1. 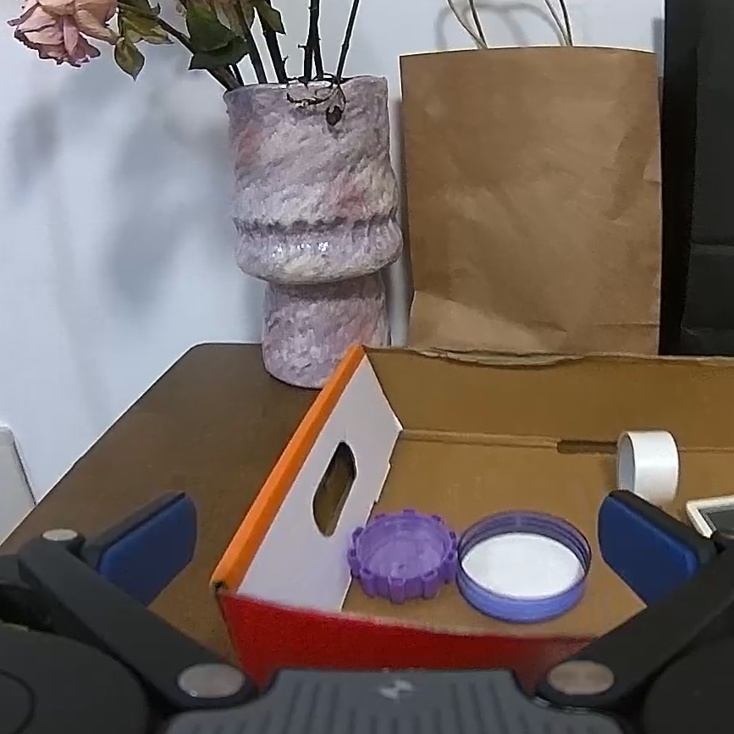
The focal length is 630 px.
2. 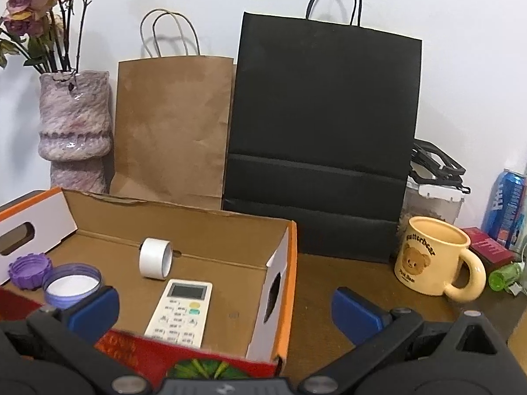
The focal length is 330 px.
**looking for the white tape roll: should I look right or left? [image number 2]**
left

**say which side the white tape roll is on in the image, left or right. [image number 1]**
right

